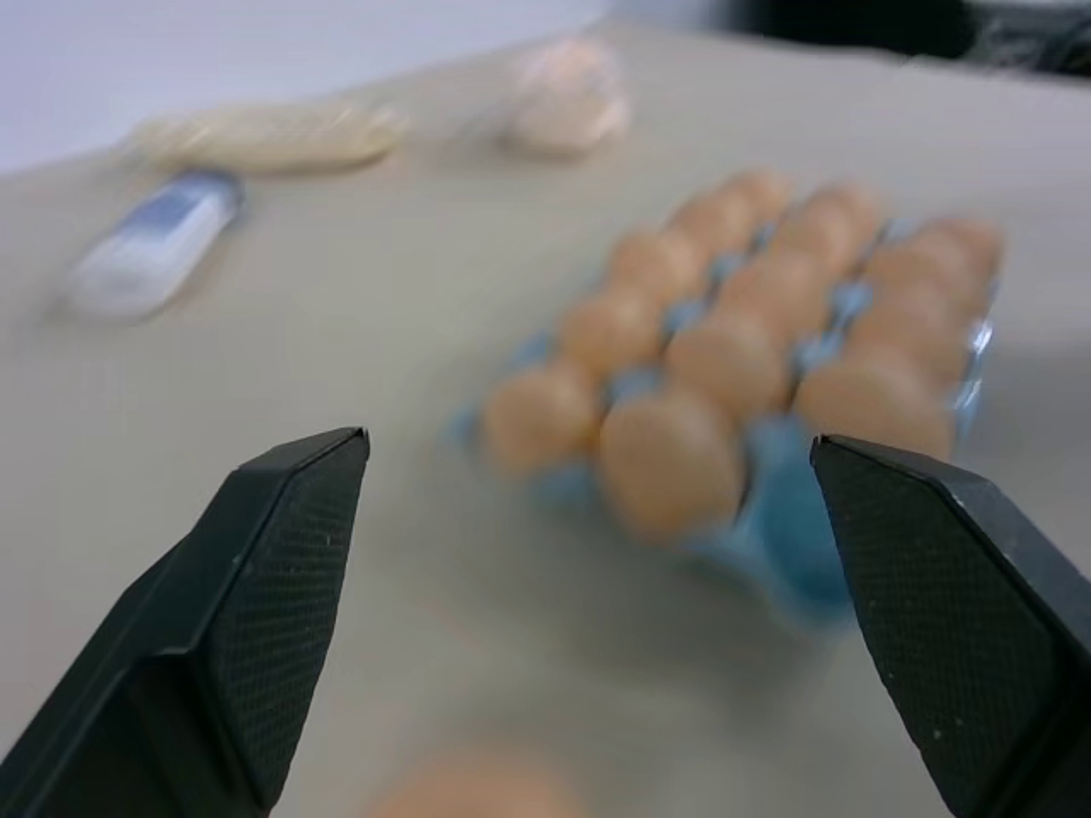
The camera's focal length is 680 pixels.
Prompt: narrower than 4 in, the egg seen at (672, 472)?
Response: Yes

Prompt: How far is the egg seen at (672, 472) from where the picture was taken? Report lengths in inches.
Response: 6.8

